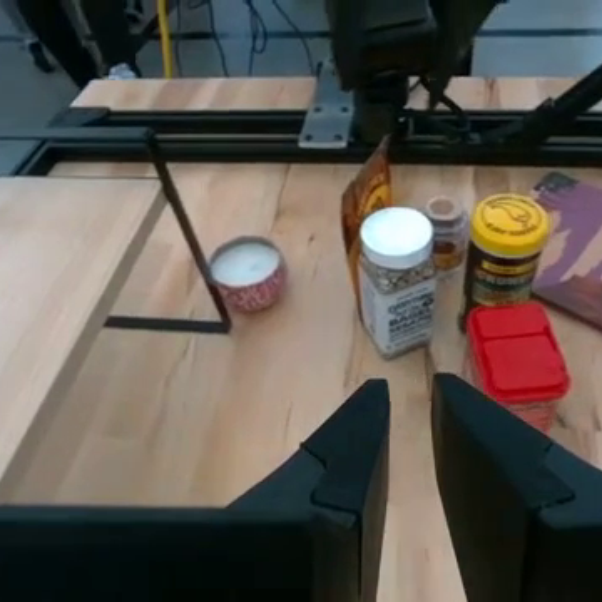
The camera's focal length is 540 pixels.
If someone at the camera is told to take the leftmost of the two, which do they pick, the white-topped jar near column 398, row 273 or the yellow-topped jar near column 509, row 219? the white-topped jar
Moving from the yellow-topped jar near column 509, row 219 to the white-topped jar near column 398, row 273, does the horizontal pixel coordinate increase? no
